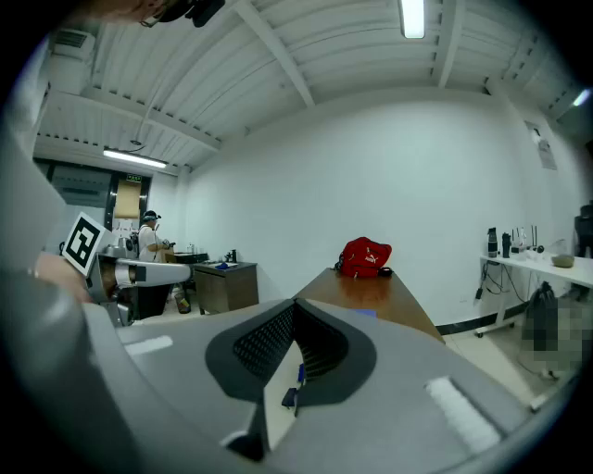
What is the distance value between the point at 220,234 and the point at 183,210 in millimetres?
1621

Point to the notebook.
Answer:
(368, 312)

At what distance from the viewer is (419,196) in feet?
3.21

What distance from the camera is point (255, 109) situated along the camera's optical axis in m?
1.56

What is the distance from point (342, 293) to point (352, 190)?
94.6cm

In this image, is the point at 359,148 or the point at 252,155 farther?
the point at 252,155

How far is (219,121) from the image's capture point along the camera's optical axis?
1.70m

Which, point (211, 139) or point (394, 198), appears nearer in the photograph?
point (394, 198)

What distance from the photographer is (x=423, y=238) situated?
96.0cm

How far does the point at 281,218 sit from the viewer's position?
156.8 cm

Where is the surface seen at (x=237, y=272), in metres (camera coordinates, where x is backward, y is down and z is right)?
(-1.462, 0.435, -0.659)

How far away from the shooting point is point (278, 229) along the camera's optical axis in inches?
62.27

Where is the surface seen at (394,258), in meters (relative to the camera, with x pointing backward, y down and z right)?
(-1.069, 0.219, 0.847)

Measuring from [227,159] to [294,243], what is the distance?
73.68 inches

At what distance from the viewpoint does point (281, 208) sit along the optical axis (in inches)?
61.82

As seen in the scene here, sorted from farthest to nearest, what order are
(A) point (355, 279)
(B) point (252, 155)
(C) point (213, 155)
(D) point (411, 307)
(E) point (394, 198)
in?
(C) point (213, 155), (B) point (252, 155), (E) point (394, 198), (A) point (355, 279), (D) point (411, 307)

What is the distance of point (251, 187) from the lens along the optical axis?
178.6cm

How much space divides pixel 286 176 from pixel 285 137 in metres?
0.56
